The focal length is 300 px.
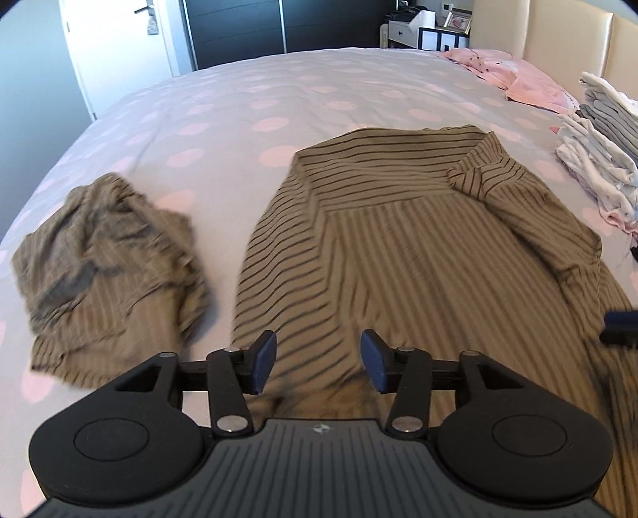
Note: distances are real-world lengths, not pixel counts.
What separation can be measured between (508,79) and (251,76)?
0.928 meters

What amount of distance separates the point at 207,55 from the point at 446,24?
5.467ft

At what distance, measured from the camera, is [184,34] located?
147.3 centimetres

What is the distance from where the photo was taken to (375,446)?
5.1 centimetres

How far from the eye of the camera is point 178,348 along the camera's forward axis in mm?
211

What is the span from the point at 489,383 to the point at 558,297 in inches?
10.17

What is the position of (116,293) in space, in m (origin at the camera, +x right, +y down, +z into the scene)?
(-0.218, 0.030, 0.261)

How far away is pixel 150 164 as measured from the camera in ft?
1.558

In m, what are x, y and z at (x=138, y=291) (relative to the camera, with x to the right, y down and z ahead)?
(-0.163, 0.024, 0.228)

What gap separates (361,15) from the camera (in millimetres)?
1640

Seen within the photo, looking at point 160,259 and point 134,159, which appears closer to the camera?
point 160,259

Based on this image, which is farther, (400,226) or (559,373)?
(400,226)

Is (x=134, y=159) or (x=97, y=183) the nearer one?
(x=97, y=183)

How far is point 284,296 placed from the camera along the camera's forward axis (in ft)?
0.801

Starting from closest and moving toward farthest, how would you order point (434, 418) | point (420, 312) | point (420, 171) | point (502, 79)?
point (434, 418)
point (420, 312)
point (420, 171)
point (502, 79)

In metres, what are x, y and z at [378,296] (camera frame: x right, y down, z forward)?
(0.050, 0.028, 0.262)

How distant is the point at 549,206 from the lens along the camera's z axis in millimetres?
311

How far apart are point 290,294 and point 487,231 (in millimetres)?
229

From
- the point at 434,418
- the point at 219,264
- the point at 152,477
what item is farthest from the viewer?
the point at 219,264

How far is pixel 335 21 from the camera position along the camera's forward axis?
65.46 inches

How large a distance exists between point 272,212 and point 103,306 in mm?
216

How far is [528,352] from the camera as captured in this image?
0.209 m

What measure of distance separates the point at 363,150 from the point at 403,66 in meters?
0.810
